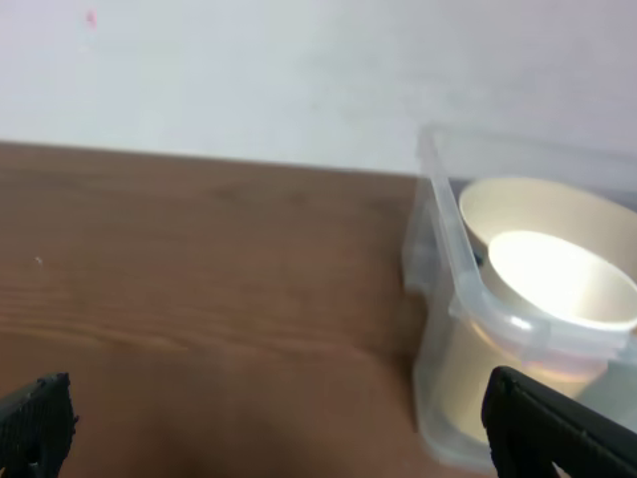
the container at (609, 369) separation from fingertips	19.0 cm
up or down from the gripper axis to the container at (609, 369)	down
